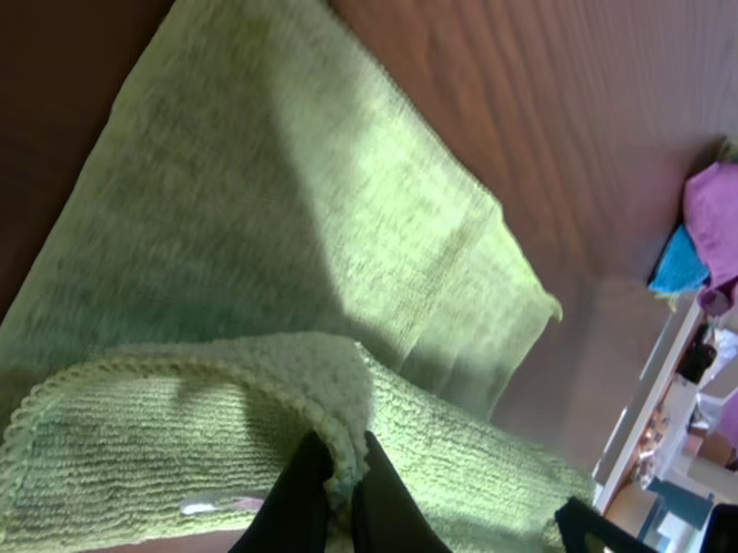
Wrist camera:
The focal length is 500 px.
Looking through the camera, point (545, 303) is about 33.5 cm away.
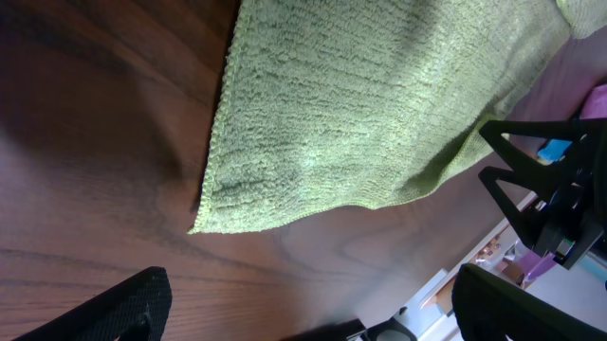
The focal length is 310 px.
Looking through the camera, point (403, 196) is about 26.5 cm away.
